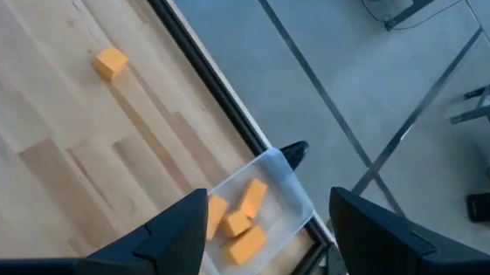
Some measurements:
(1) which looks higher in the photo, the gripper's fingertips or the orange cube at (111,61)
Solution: In the photo, the orange cube at (111,61) appears higher than the gripper's fingertips.
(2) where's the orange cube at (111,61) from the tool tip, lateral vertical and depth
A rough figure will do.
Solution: Estimate: 8 inches to the left, 1 inch up and 12 inches forward.
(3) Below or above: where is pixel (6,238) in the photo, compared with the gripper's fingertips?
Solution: In the photo, pixel (6,238) is below the gripper's fingertips.
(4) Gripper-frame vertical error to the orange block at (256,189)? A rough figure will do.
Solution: The up/down offset of the orange block at (256,189) from the tool axis, in the gripper's own frame, is 7 inches down.
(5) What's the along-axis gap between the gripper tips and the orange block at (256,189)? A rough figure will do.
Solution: About 13 inches along the axis.
